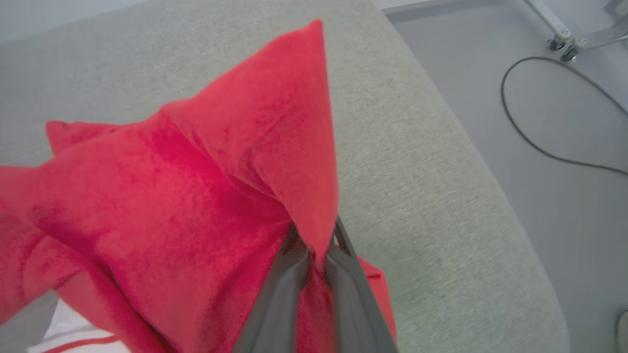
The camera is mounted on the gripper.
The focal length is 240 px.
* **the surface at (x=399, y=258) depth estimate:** 165 mm.
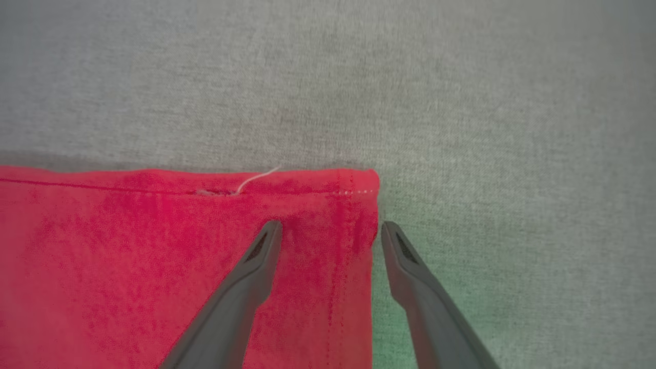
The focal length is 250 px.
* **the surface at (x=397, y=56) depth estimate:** 140 mm.
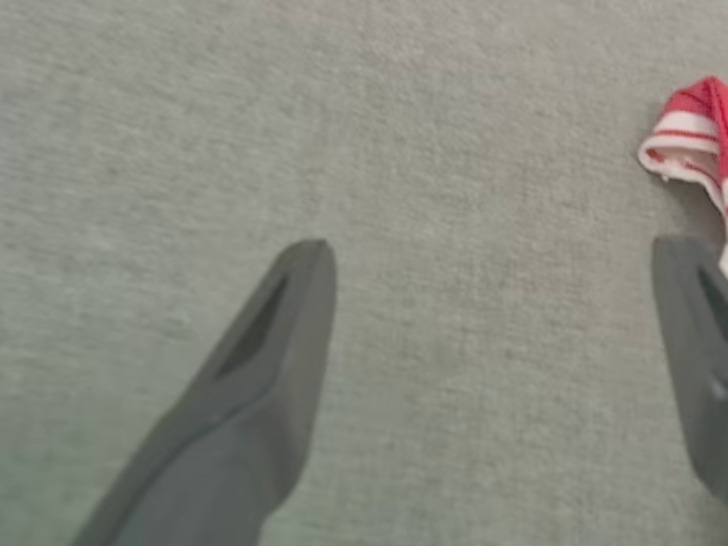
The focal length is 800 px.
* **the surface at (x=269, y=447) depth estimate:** 84 mm.
